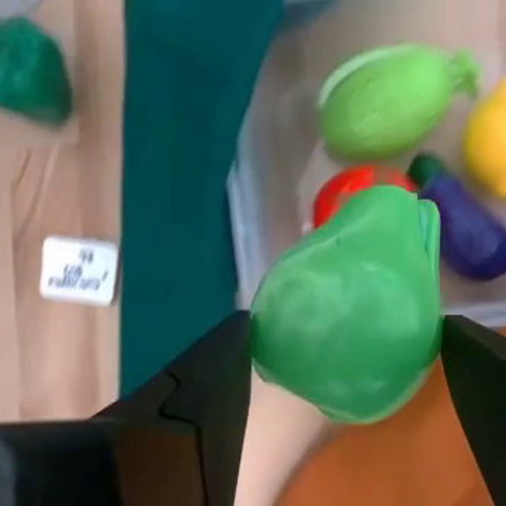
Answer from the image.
[request] Would the pear seen at (347, 305) make it through a 2 cm-wide passage?
[reply] no
[request] Find the distance between the pear seen at (347, 305) and the camera. Reply in plain English.
[reply] The camera is 10.0 cm from the pear seen at (347, 305).
